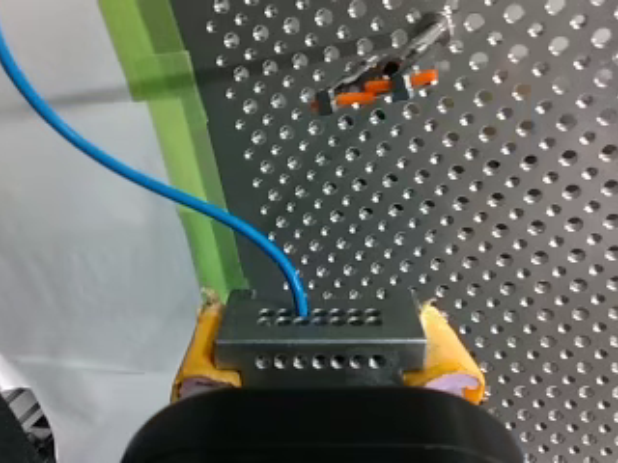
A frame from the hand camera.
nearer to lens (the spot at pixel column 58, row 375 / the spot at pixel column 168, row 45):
The spot at pixel column 168, row 45
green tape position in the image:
column 188, row 145
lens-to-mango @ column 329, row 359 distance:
Not in this picture
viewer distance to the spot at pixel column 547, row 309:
36.8 cm
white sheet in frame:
True
